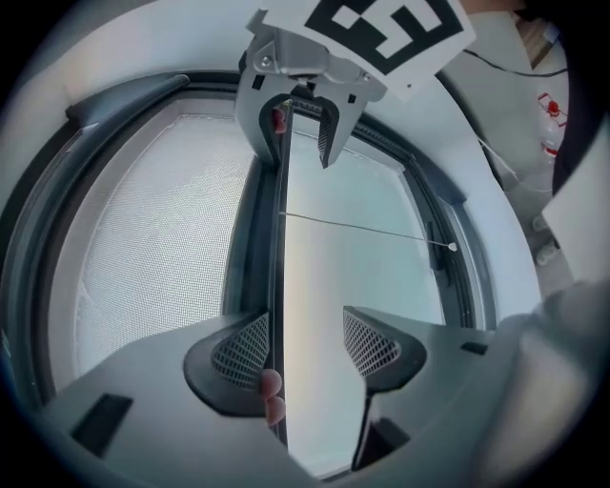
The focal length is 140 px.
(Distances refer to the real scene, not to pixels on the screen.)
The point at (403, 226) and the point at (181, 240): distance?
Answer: 0.464 meters
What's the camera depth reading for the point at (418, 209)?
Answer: 0.387 meters
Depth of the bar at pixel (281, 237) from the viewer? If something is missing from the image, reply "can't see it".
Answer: 0.134 meters
